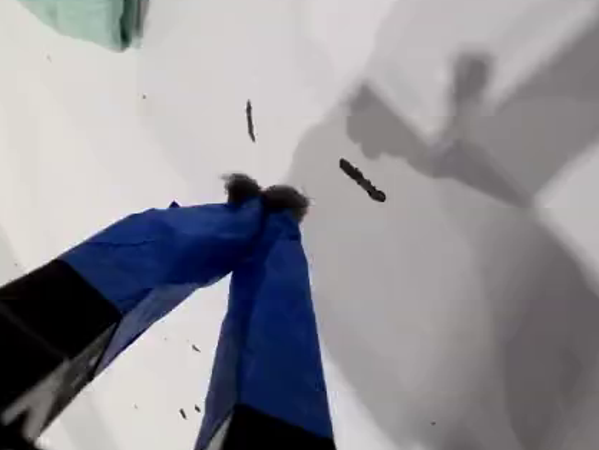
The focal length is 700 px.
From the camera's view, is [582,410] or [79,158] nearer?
[582,410]

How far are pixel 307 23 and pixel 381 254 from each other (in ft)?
0.210

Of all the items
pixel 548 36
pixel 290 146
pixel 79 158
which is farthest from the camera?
pixel 79 158

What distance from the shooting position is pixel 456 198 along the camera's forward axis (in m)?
0.170

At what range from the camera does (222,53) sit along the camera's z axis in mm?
211

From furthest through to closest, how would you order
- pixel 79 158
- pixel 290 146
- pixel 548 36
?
pixel 79 158 → pixel 290 146 → pixel 548 36

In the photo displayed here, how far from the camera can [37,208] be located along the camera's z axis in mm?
296

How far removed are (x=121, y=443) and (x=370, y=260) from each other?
0.157m

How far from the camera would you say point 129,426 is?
0.277 meters

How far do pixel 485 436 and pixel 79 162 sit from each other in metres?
0.179

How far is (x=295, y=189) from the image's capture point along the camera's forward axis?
0.660ft

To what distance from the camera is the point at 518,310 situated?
0.539ft

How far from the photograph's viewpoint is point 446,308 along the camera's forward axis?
176mm

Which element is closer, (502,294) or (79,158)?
(502,294)

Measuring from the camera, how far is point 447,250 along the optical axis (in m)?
0.173

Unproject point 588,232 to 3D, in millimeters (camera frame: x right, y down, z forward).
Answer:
(59, 2, 152)

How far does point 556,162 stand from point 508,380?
0.052 metres

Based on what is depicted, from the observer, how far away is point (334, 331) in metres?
0.200

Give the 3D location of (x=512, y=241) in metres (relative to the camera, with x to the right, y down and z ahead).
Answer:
(0.047, 0.004, 0.162)

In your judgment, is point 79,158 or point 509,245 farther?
point 79,158

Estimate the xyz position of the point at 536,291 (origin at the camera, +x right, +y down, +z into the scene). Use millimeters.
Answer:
(52, 15, 161)

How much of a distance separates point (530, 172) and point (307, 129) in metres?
0.062
